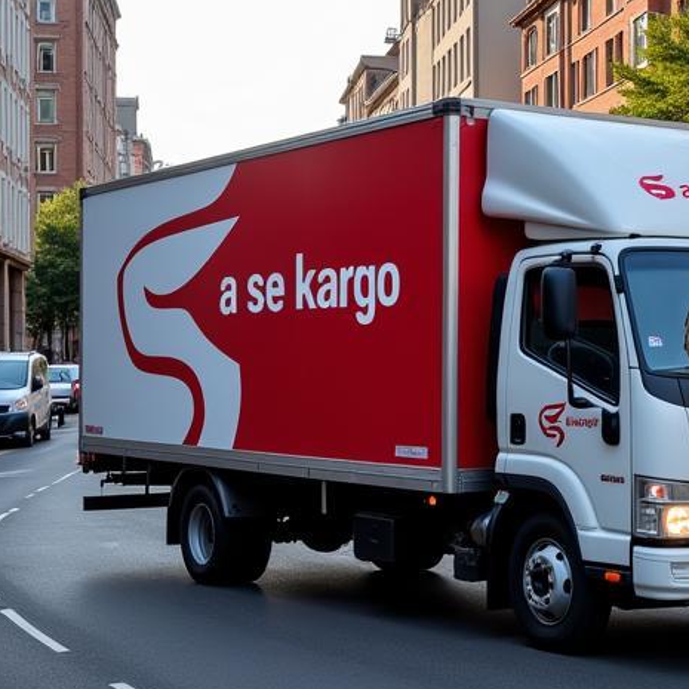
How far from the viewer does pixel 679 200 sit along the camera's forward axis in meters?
9.42

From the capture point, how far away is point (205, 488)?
42.1 feet

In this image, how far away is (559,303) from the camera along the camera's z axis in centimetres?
845

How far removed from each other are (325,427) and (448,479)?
4.89 feet

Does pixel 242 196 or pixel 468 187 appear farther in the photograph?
pixel 242 196

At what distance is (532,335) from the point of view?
942 centimetres

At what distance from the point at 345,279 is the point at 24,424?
25.0 m

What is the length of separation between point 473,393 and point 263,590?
352 centimetres

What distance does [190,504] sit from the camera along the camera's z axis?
13127 millimetres

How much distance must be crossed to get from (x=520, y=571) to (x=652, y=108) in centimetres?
2154

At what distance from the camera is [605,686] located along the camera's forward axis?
329 inches

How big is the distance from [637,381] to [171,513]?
5838 millimetres

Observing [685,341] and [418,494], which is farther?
[418,494]

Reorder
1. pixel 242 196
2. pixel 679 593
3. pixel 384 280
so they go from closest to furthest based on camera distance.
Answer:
pixel 679 593, pixel 384 280, pixel 242 196

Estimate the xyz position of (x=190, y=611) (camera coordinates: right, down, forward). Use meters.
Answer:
(-1.06, 1.85, 11.45)

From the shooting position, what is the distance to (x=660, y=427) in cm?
845

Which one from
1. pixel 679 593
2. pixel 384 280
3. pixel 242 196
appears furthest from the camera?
pixel 242 196

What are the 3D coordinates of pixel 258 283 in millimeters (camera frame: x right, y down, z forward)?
(-629, -453, 11914)

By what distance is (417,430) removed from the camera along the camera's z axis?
9910 millimetres

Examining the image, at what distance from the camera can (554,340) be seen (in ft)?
29.9

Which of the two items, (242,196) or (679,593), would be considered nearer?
(679,593)

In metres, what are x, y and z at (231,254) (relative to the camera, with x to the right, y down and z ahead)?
(-0.85, -0.69, 12.33)

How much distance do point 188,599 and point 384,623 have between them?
1.99 m
